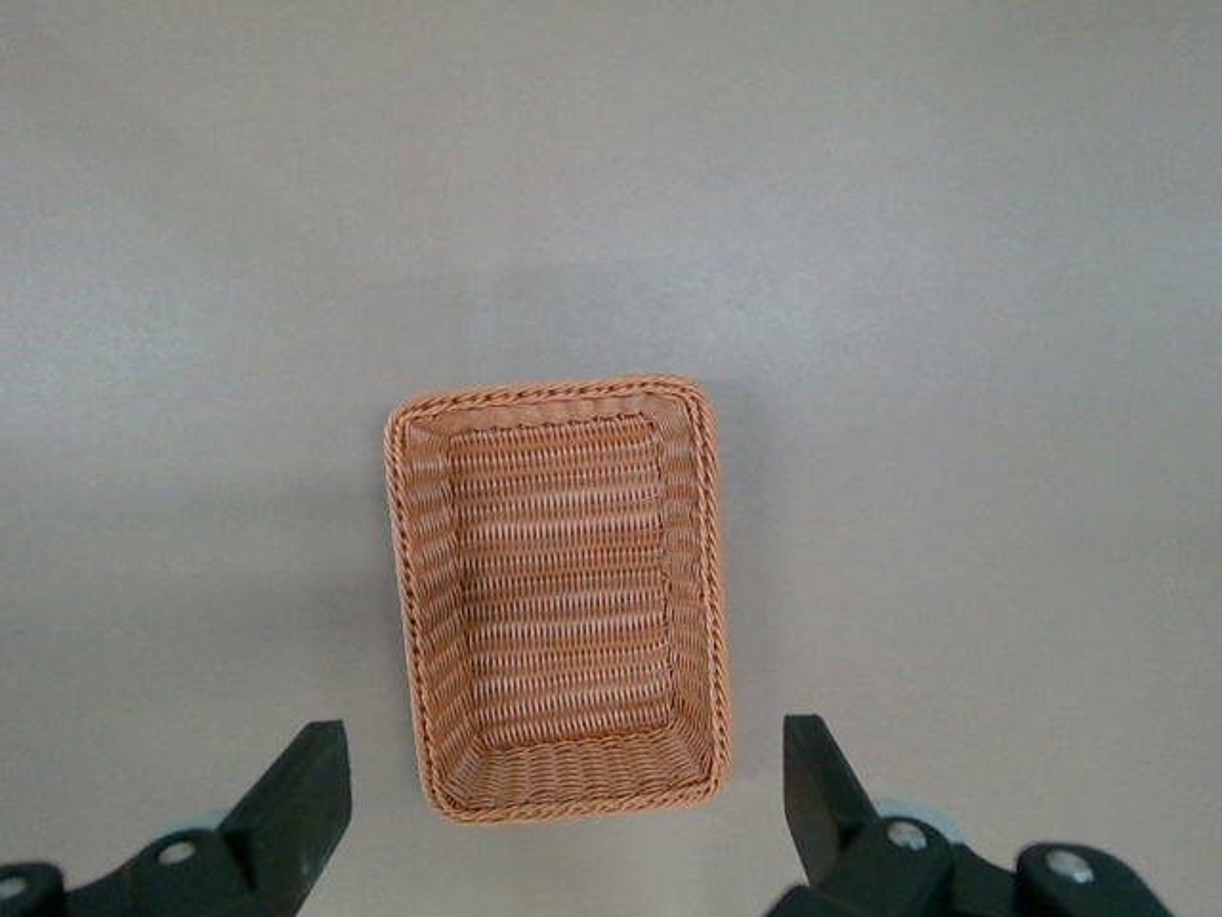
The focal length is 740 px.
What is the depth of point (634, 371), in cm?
60.4
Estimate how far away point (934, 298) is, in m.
0.601
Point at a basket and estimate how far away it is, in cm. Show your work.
Pixel: (554, 507)
Edge pixels: (545, 385), (578, 815)
Span in the image = sqrt((578 - 545)^2 + (815 - 385)^2) = 431 px
Physical span: about 33.9 cm
Distance from the camera = focal length * physical span / span in the image = 740 * 33.9 / 431 = 58.2 cm
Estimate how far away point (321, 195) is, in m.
0.584
